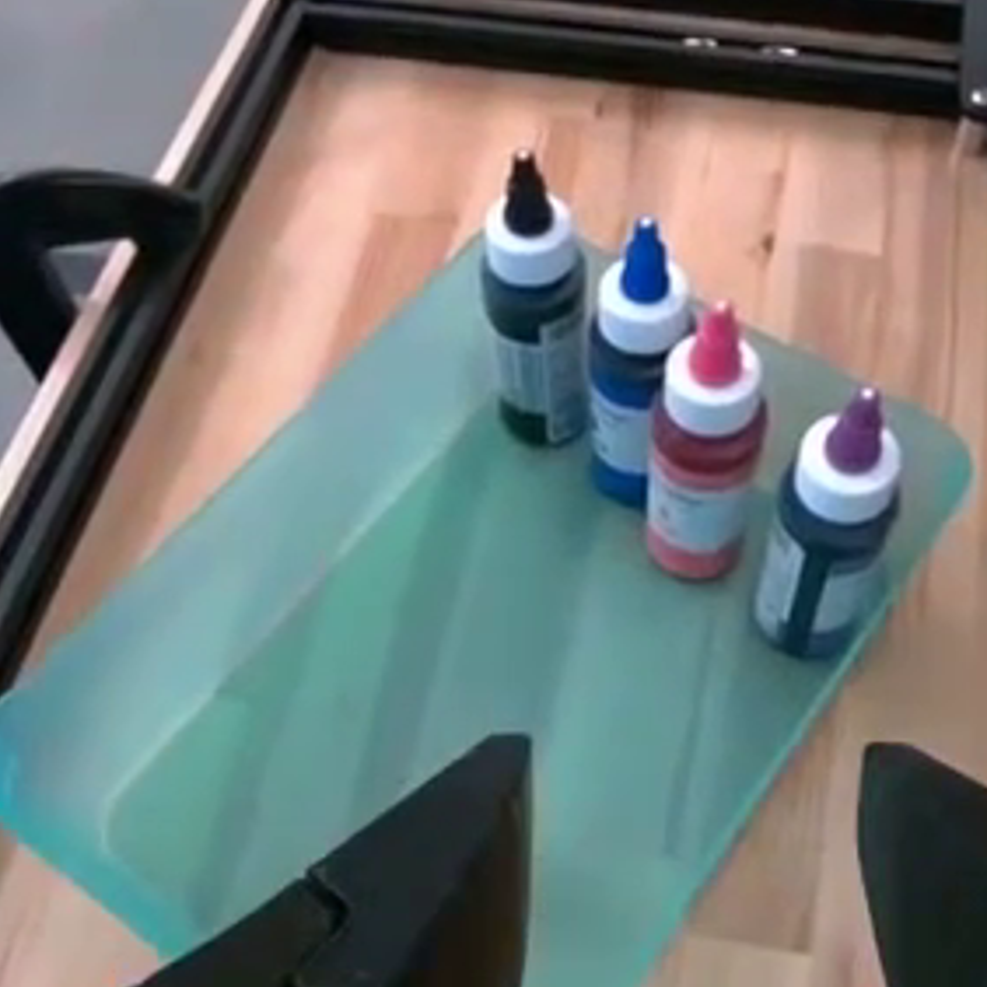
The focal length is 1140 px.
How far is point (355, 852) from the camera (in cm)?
7.9
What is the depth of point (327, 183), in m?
0.504
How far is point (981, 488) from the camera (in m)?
0.423
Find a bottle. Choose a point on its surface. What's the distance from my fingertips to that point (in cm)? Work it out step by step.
Where the fingertips would meet: at (718, 800), depth ≈ 11.0 cm
Bottle: at (820, 589), depth ≈ 34.2 cm
Forward = object depth - fingertip depth = 34.2 - 11.0 = 23.2 cm
Right of the fingertips ≈ 5.2 cm
Down from the fingertips ≈ -2.3 cm
Straight-line distance = √(forward² + right² + down²) = √(23.2² + 5.2² + (-2.3)²) = 23.9 cm
